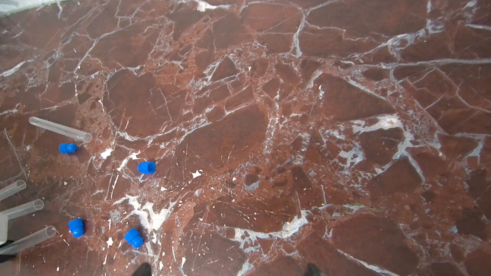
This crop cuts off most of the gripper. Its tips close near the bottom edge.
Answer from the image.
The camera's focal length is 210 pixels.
end effector advance needed to reach the blue stopper at (133, 238) (mm) = 126
the tube at (81, 136) depth from viewpoint (mm) = 343
the tube at (81, 136) lateral side relative to the gripper = left
